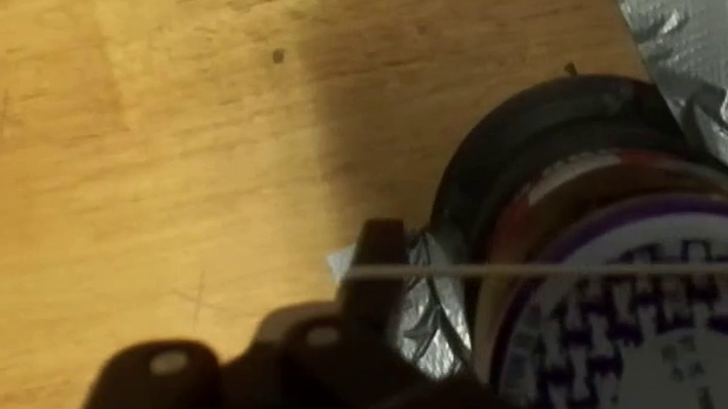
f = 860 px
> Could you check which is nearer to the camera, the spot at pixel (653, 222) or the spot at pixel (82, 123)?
Comparing the spot at pixel (653, 222) with the spot at pixel (82, 123), the nearer to the camera is the spot at pixel (653, 222).
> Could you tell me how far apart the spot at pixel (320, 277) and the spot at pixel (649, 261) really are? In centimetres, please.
The Euclidean distance from the spot at pixel (320, 277) to the spot at pixel (649, 261) measures 15.5 cm.
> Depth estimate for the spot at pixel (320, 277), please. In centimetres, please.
The spot at pixel (320, 277) appears at a camera distance of 28.3 cm.
